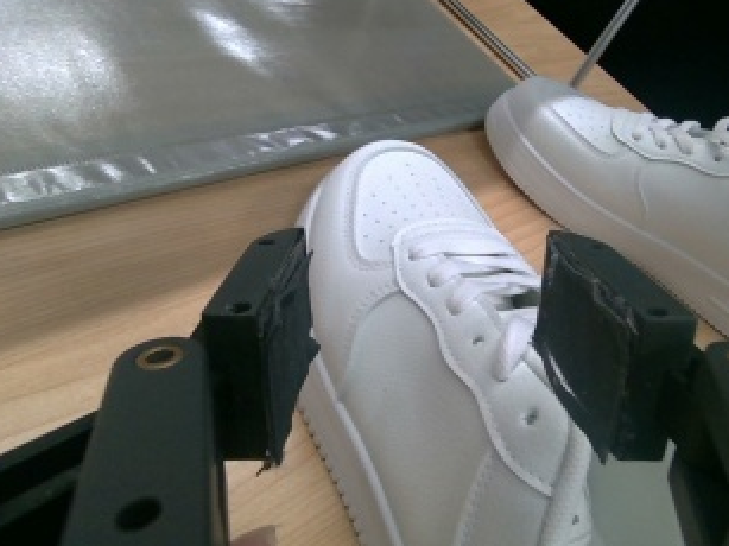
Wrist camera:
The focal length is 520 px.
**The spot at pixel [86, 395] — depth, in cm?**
About 19.2 cm.

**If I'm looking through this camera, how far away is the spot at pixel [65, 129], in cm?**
About 25.9 cm.

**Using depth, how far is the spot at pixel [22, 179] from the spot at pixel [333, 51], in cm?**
About 23.5 cm.

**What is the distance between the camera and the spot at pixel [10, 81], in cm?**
About 26.5 cm.

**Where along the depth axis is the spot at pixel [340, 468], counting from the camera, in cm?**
About 18.9 cm.

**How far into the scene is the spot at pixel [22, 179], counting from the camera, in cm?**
About 23.4 cm.

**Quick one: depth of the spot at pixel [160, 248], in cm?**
About 23.9 cm.

